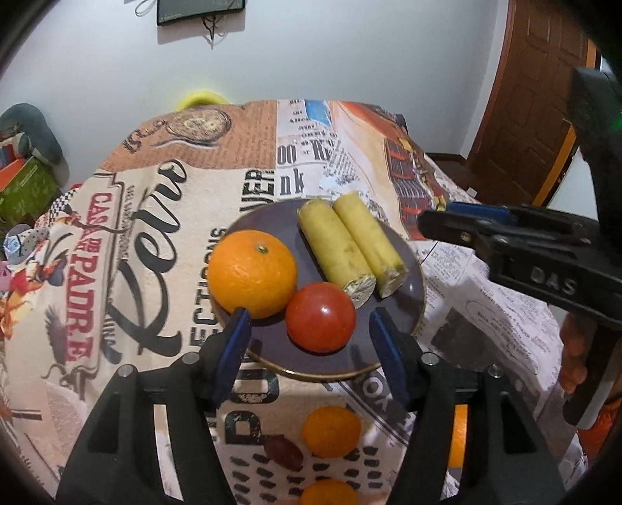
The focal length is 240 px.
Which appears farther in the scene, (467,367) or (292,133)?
(292,133)

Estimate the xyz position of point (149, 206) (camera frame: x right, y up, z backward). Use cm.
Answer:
(-19.4, 5.3, -23.6)

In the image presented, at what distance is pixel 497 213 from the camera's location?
0.128 m

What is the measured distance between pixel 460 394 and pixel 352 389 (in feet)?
0.361

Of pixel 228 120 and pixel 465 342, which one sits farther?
pixel 228 120

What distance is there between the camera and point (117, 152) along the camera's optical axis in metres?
0.298

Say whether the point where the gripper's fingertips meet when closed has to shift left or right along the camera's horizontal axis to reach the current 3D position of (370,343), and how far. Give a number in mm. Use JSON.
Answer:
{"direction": "right", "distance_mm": 45}

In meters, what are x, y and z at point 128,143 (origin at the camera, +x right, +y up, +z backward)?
(-0.338, 0.198, -0.311)

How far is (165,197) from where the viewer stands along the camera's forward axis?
25.4 centimetres

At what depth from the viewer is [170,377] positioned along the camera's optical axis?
6.3cm

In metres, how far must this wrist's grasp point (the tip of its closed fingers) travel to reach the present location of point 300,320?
0.019

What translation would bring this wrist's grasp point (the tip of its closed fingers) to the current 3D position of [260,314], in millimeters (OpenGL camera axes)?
(-35, -9, -26)

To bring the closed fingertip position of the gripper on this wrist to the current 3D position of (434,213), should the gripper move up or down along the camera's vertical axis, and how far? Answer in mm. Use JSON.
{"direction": "up", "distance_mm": 57}

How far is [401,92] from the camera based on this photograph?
1.209 m

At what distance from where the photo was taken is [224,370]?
3.04 inches

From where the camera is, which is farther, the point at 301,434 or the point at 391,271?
the point at 391,271

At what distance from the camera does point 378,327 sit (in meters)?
0.104

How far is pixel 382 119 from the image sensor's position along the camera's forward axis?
18.35 inches

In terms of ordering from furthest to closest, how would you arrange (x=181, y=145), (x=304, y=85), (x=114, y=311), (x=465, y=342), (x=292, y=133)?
(x=304, y=85), (x=292, y=133), (x=181, y=145), (x=465, y=342), (x=114, y=311)

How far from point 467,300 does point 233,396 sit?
240mm

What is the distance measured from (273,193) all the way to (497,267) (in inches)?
10.69

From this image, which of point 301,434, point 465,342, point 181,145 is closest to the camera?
point 301,434

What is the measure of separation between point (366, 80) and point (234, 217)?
131.8cm

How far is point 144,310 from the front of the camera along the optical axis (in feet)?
0.566

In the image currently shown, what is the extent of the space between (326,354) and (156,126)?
46.7 cm

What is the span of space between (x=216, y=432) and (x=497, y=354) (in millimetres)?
258

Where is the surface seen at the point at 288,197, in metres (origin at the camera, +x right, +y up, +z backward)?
(-0.030, 0.068, -0.300)
